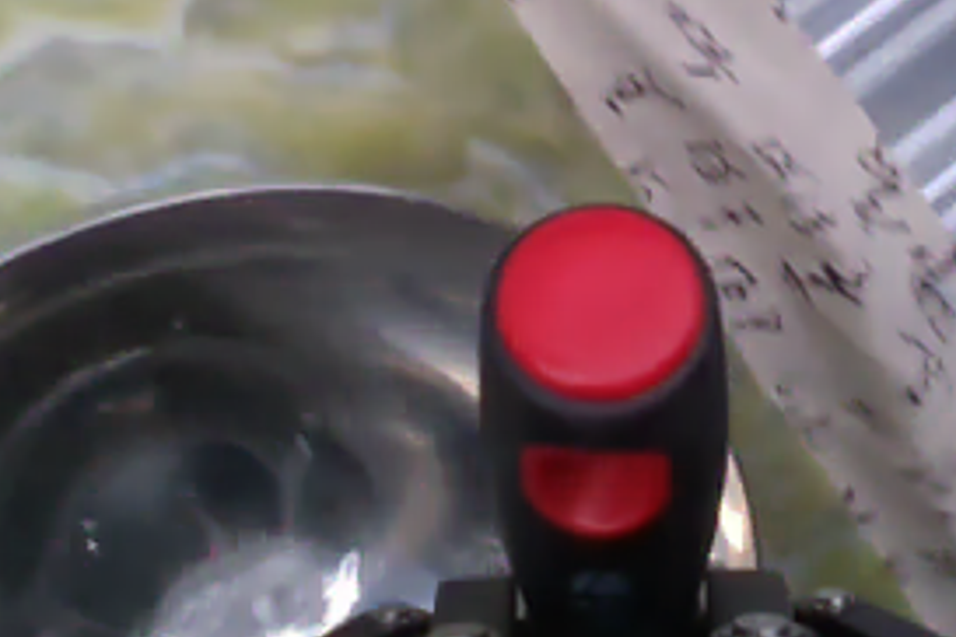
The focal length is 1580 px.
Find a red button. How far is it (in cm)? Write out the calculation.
Location: (597, 491)
Opposite edges: (527, 495), (667, 495)
Apparent size = 667 - 527 = 140 px
Actual size ≈ 1.2 cm
Depth = focal length * actual size / apparent size = 1580 * 1.2 / 140 = 13.5 cm
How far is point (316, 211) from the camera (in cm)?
38.0
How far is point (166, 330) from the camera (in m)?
0.422
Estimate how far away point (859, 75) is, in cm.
59.7
